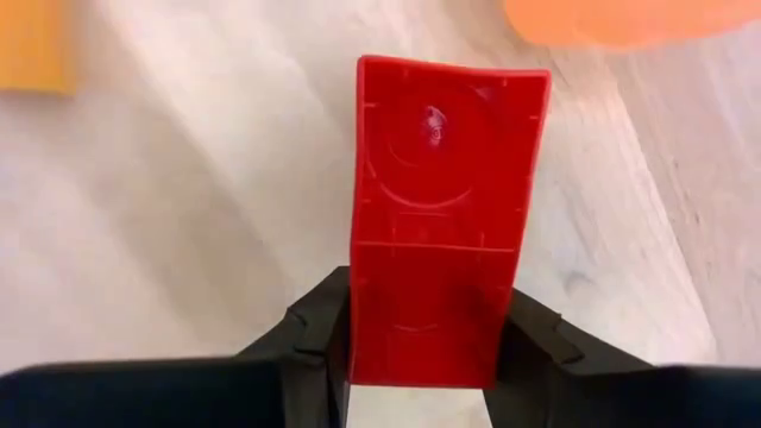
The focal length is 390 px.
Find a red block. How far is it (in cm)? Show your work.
Position in the image: (446, 214)
Edge pixels: (441, 386), (454, 67)
Apparent span = sqrt((454 - 441)^2 + (386 - 67)^2) = 319 px
Physical span: about 6.4 cm
Depth = focal length * physical span / apparent span = 390 * 6.4 / 319 = 7.8 cm
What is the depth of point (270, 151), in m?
0.151
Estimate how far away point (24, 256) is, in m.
0.158
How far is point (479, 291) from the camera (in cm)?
7.5
